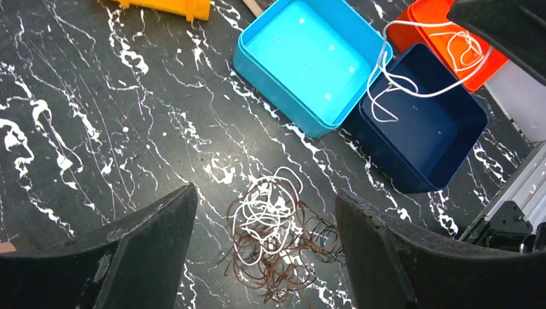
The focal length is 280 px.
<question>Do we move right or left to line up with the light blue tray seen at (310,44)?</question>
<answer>Right</answer>
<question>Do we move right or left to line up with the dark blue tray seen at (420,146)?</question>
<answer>Right</answer>
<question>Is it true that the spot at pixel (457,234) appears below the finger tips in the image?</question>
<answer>Yes</answer>
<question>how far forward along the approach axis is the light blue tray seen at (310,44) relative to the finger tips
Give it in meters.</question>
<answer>0.355 meters</answer>
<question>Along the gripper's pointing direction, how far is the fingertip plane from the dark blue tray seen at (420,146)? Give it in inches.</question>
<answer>9.4 inches</answer>
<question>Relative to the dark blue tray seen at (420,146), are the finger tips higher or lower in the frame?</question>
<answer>Lower</answer>
